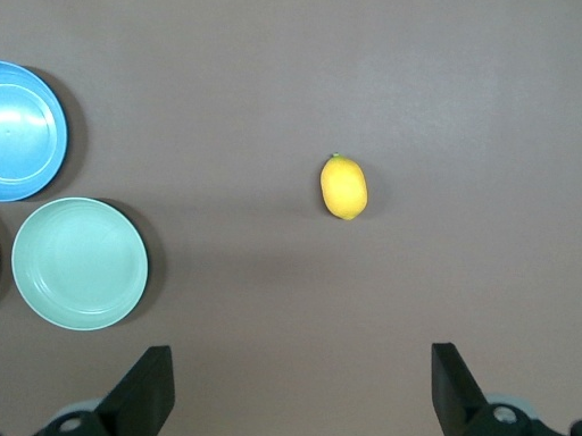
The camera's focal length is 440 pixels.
> Please work out how wide the lemon is.
1. 58 mm
2. 99 mm
1
> Measure longest side of the lemon.
1. 38 mm
2. 83 mm
2
> i need the depth for the blue plate at column 15, row 115
1. 1324 mm
2. 909 mm
3. 625 mm
3
> Can you tell how far the lemon is from the camera?
1. 355 mm
2. 580 mm
2
